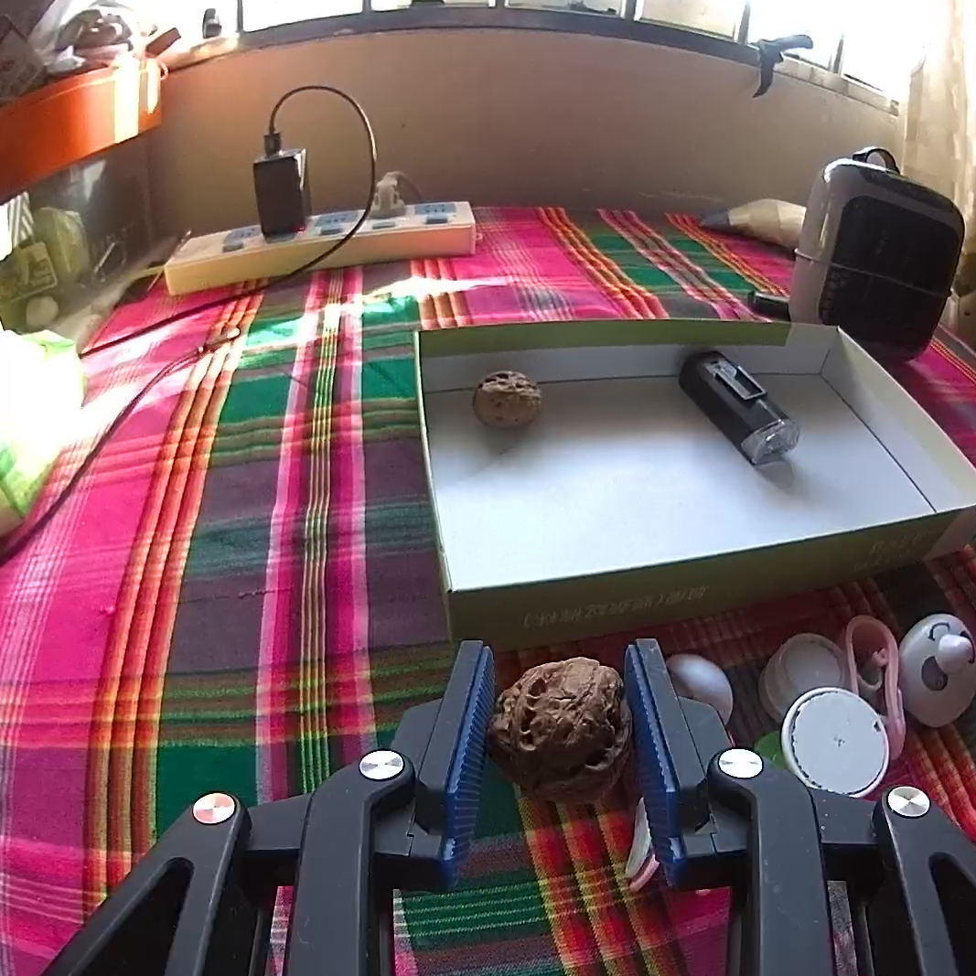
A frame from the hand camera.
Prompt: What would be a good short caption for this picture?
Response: Robot gripper picking up a walnut

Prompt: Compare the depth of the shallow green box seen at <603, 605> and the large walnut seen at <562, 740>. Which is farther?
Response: Probably the shallow green box.

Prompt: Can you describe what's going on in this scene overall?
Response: A black gripper with blue pads is positioned around a wrinkled brown walnut above a colourful plaid cloth. Beyond it is a shallow green-and-white box, with other household items such as a power strip scattered around. Bright light comes in through windows at the back.

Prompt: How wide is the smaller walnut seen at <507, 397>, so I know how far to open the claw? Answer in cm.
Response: Probably around 3 cm.

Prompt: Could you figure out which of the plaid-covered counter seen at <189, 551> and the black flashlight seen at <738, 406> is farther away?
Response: The black flashlight is more distant.

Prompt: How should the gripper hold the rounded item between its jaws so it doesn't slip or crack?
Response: Around its middle, with firm but gentle pressure

